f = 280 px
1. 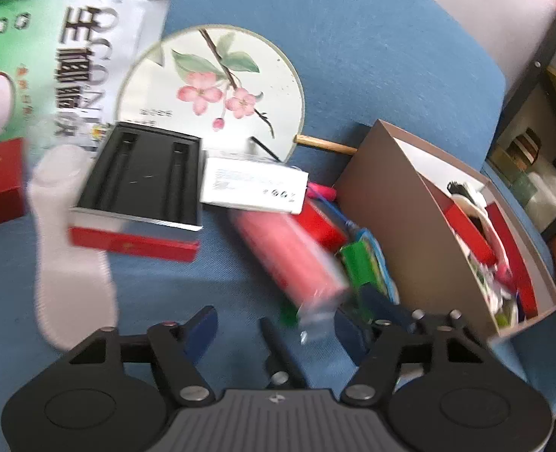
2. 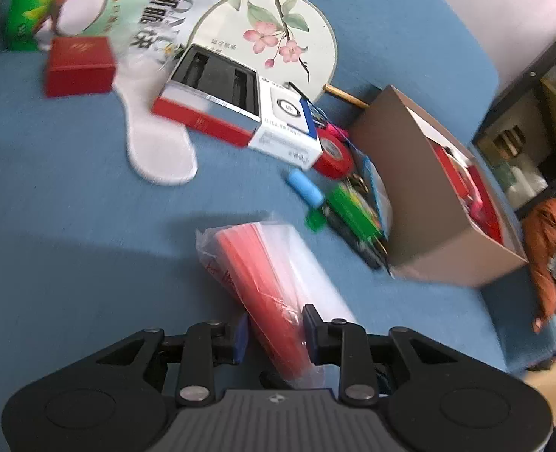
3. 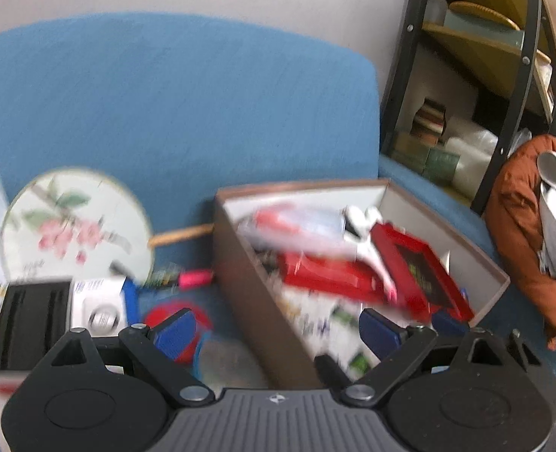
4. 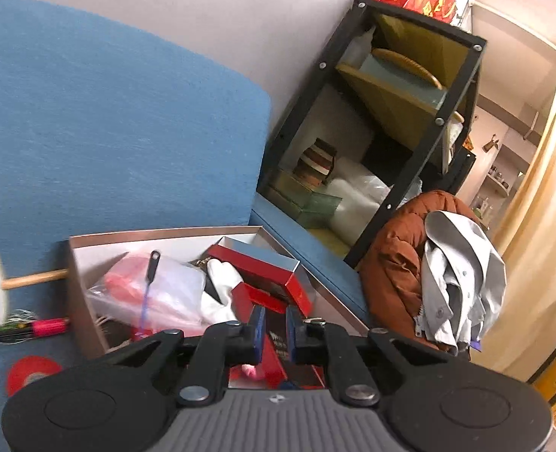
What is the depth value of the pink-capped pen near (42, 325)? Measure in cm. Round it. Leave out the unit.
21
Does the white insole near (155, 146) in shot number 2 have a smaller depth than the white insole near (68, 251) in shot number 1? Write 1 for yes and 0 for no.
0
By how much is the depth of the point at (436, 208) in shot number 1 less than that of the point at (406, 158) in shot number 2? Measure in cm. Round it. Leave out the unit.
10
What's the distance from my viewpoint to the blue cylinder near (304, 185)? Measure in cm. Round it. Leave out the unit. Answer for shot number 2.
27
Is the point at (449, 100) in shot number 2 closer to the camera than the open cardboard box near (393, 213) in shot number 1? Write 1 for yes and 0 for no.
0
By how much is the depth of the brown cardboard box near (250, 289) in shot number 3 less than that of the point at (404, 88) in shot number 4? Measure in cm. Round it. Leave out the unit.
23
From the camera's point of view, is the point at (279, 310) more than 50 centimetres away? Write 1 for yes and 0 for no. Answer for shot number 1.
0
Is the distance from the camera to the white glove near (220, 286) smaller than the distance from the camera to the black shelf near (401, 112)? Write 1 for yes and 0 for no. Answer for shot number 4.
1
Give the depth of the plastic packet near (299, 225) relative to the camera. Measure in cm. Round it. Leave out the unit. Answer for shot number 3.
27
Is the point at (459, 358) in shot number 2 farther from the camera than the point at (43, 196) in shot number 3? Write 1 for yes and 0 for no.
0
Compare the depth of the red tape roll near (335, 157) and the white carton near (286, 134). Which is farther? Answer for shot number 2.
red tape roll
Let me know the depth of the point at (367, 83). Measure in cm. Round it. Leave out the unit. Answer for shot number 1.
29
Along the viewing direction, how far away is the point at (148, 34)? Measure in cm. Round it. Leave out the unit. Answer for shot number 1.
20
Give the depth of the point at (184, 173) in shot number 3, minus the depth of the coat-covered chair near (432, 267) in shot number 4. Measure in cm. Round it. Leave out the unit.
-8
